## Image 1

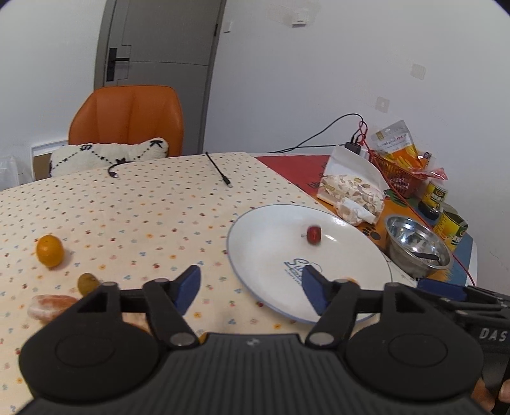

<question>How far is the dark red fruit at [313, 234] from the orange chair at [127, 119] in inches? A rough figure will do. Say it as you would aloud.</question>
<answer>Thirty-three inches.</answer>
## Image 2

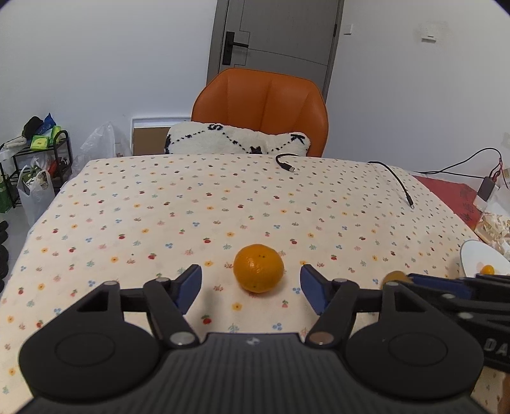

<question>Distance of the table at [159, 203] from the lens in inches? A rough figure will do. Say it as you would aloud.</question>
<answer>Ten inches.</answer>
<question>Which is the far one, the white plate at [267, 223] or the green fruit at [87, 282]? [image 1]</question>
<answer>The white plate.</answer>
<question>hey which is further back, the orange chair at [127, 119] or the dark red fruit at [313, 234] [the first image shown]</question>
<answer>The orange chair.</answer>
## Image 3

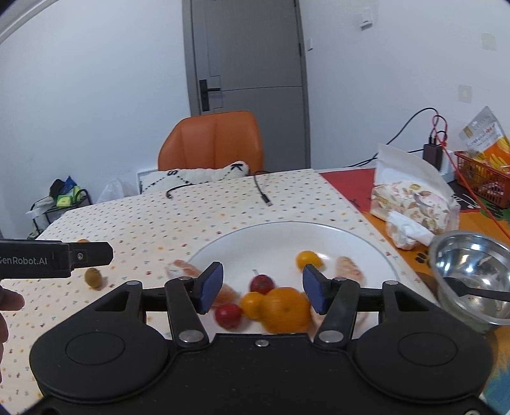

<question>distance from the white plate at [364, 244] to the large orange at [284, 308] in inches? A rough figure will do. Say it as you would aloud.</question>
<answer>Five inches.</answer>
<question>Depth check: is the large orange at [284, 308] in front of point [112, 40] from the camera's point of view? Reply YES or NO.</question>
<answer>YES.</answer>
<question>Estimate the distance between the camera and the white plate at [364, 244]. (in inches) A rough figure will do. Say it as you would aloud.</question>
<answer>Nine inches.</answer>
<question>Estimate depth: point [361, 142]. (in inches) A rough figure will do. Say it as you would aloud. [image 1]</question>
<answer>Twenty-six inches.</answer>
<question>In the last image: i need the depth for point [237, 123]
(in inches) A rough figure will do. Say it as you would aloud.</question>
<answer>Thirty-six inches.</answer>
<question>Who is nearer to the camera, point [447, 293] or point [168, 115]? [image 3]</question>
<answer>Point [447, 293].</answer>
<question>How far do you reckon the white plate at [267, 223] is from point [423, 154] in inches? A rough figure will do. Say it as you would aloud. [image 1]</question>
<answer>Twenty-six inches.</answer>
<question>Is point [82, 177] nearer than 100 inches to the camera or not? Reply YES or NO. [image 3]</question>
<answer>YES.</answer>
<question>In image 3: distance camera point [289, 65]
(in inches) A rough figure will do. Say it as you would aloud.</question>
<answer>Sixty inches.</answer>
